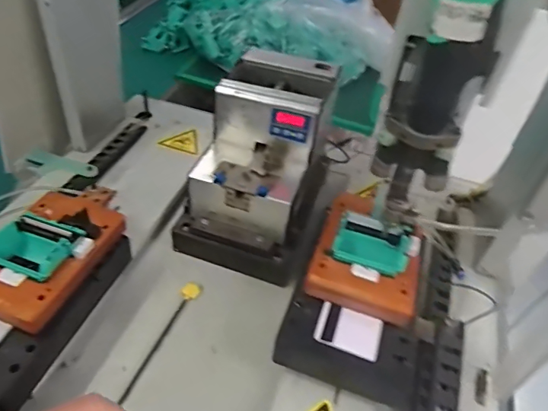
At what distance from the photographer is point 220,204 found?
531mm

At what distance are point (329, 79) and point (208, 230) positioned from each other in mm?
238

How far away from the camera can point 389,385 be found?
42.6 centimetres

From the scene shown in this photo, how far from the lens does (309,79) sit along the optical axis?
57.3cm

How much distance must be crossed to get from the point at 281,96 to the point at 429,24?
20.6cm

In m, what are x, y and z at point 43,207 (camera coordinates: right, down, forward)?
(-0.250, 0.002, 0.476)

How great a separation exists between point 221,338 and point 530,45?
517mm

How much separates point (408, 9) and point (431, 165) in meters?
0.139

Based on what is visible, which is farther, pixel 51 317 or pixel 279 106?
pixel 279 106

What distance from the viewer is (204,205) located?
53.9 centimetres

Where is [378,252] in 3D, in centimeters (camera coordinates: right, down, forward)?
(10.5, 4.7, 47.1)

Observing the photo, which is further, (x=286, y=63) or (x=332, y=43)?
(x=332, y=43)

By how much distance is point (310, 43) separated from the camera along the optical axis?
3.759ft

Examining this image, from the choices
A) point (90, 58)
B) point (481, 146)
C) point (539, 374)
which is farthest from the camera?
point (539, 374)

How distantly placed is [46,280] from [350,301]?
11.14 inches

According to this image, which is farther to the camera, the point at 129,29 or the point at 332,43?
the point at 129,29

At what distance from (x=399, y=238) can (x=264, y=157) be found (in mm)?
172

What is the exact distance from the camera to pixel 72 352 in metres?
0.451

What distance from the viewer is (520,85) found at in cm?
63.3

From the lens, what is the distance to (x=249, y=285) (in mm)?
545

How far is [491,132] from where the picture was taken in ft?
2.226

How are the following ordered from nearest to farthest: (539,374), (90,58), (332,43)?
1. (90,58)
2. (332,43)
3. (539,374)

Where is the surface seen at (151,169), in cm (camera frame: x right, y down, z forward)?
(-18.3, -5.4, 67.1)
